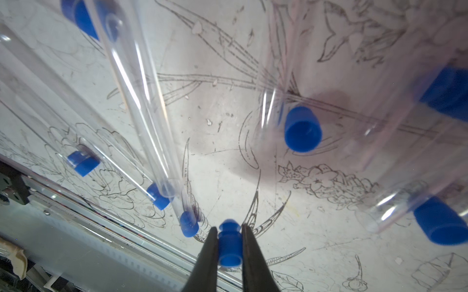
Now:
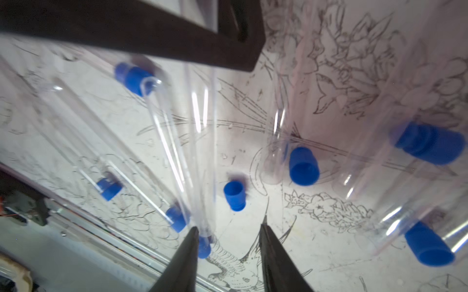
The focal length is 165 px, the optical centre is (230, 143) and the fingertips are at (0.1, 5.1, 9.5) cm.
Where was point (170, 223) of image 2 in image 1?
[152, 200]
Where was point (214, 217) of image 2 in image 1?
[200, 194]
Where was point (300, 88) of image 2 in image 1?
[303, 24]
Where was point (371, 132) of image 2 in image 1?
[389, 84]
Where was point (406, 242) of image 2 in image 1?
[415, 219]
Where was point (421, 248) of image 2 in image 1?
[433, 225]
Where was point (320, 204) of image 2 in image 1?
[318, 178]
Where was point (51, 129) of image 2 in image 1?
[9, 94]
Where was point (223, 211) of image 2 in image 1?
[210, 187]
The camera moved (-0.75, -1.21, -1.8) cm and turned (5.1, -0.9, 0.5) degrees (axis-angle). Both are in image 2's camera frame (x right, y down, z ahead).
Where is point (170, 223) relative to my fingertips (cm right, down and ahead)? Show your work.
Same point in image 1: (152, 200)
Lens distortion: small
Without the rotation = (152, 200) rotated by (-5.1, 0.9, -0.5) degrees = (153, 217)
Shift in x = 153 - 170 = -17 px
Pixels from centre = 153 - 230 = -77 px
Depth = (focal length * move right - pixels from centre * move ahead) / shift = (165 * (-0.75) - (-77) * (-1.8)) / (-17) = (-123.75 - 138.6) / (-17) = -262.35 / (-17) = 15.4 cm
Right of the camera ~ -5.7 cm
Down from the camera ~ 7.1 cm
Offset = (right, down, depth) - fingertips = (-5.7, 7.1, 15.4) - (0.1, 5.1, 9.5) = (-5.8, 2.0, 5.9) cm
Between the fingers? no
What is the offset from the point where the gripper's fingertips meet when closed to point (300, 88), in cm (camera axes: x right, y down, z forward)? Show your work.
Same point in image 1: (303, 24)
Lens distortion: small
Without the rotation = (303, 24) rotated by (-5.1, 0.9, -0.5) degrees = (301, 44)
Shift in y = 44 - 88 = -44 px
Pixels from centre = 44 - 143 = -99 px
Depth = (focal length * move down - pixels from centre * move ahead) / shift = (165 * (-1.21) - (-99) * (-1.8)) / (-44) = (-199.65 - 178.2) / (-44) = -377.85 / (-44) = 8.6 cm
Right of the camera ~ 3.7 cm
Down from the camera ~ -2.7 cm
Offset = (right, down, depth) - fingertips = (3.7, -2.7, 8.6) - (0.1, 5.1, 9.5) = (3.6, -7.8, -0.9) cm
Between the fingers? no
